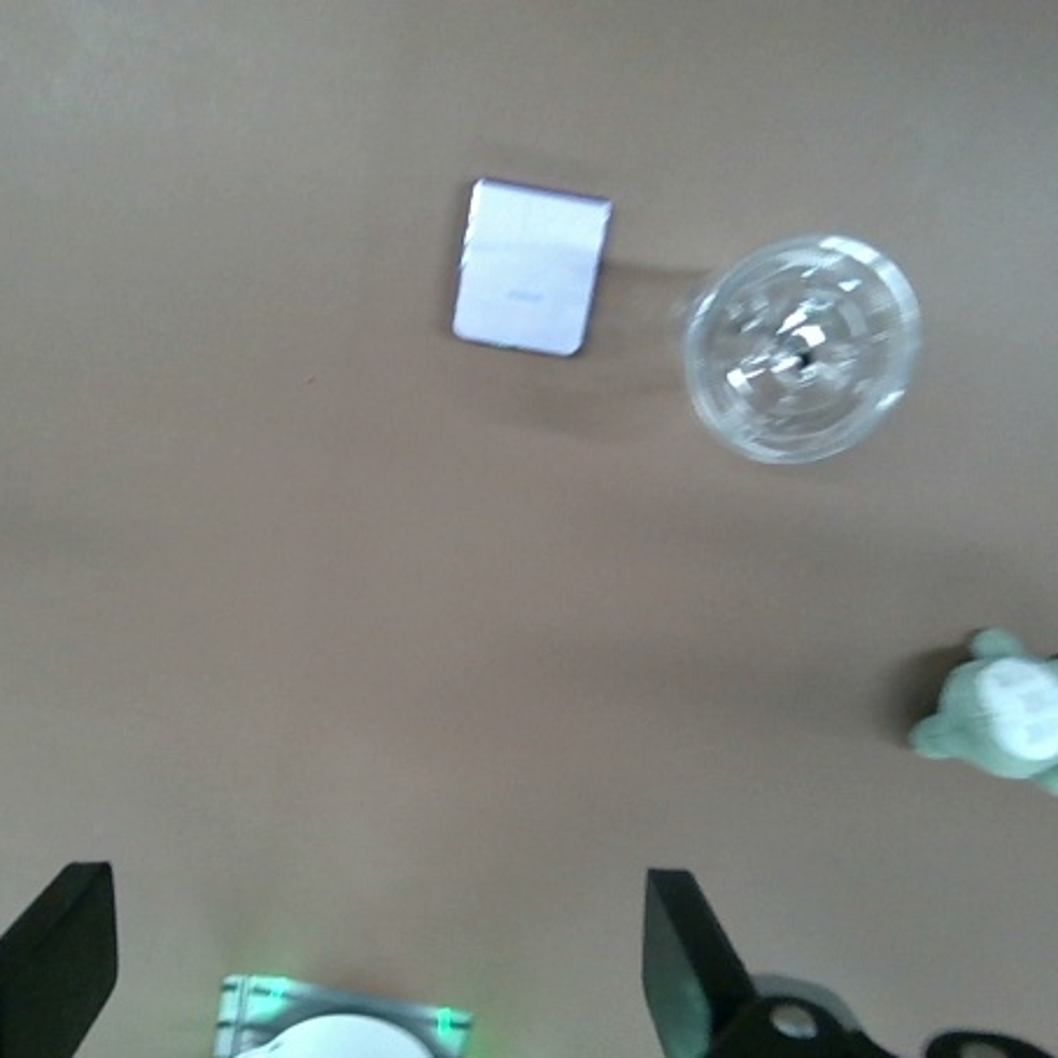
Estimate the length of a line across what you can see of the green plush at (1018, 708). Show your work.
Physical span ≈ 7.4 cm
Edges: (998, 775), (1033, 659)
Apparent span = √((1033 - 998)² + (775 - 659)²) = 121 px
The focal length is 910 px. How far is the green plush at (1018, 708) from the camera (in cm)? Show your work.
Distance from the camera = focal length · physical span / apparent span = 910 · 7.4 / 121 = 55.7 cm
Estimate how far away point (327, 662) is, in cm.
60.8
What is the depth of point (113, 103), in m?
0.497
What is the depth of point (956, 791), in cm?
62.8
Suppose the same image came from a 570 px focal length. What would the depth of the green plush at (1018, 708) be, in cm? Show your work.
Distance from the camera = focal length · physical span / apparent span = 570 · 7.4 / 121 = 34.9 cm
